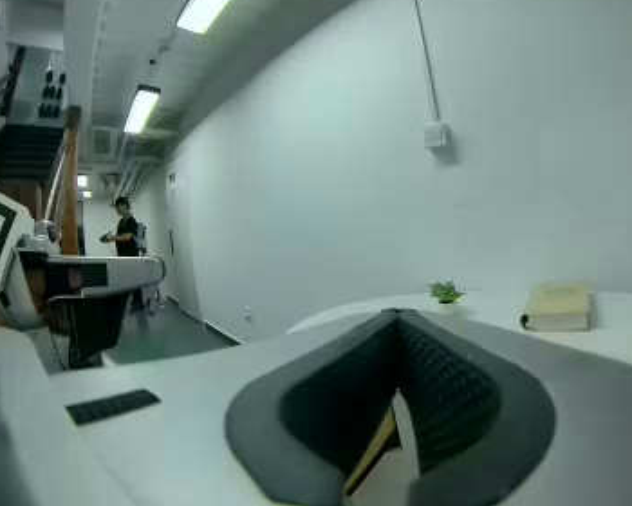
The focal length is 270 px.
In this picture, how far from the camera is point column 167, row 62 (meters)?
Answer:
2.331 meters.
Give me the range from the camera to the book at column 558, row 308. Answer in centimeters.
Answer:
Depth: 49.4 centimeters.
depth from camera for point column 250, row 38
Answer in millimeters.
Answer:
I'd estimate 1982 millimeters.
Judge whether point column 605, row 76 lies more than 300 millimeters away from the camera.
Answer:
Yes
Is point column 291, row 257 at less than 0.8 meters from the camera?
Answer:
No
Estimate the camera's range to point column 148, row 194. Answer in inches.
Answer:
The camera is 225.9 inches from point column 148, row 194.
